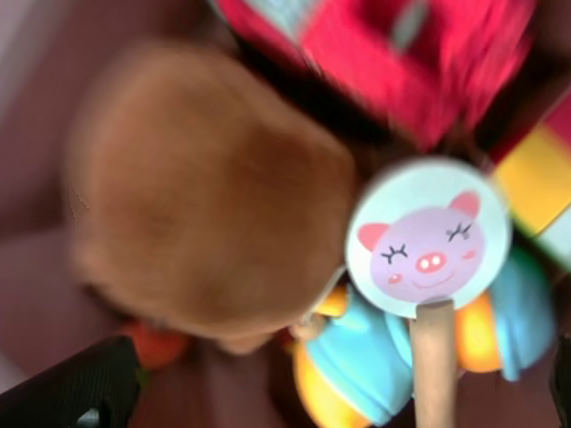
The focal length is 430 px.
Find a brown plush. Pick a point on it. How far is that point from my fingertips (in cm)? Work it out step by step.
Where the fingertips would meet: at (342, 356), depth ~ 9.5 cm
Brown plush: at (214, 178), depth ~ 10.9 cm
Forward = object depth - fingertip depth = 10.9 - 9.5 = 1.4 cm
Right of the fingertips ~ -3.2 cm
Down from the fingertips ~ -4.0 cm
Distance = sqrt(forward**2 + right**2 + down**2) = sqrt(1.4**2 + (-3.2)**2 + (-4.0)**2) = 5.3 cm
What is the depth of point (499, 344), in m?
0.14
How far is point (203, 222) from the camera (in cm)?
11.0
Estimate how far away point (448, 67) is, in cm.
10.6
